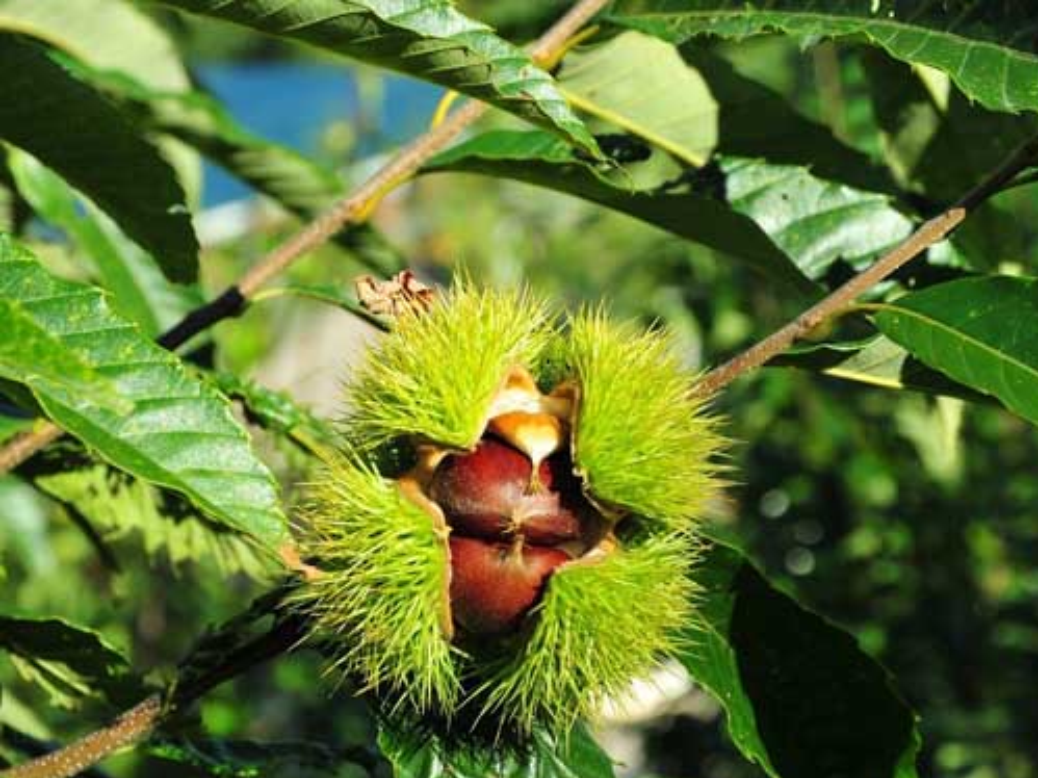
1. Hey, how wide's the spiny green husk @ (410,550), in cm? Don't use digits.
Eight centimetres
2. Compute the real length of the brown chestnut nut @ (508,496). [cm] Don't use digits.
Three centimetres
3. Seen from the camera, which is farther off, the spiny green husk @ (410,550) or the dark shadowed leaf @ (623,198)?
The dark shadowed leaf
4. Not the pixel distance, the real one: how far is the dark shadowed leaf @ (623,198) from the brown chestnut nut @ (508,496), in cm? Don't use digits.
Ten centimetres
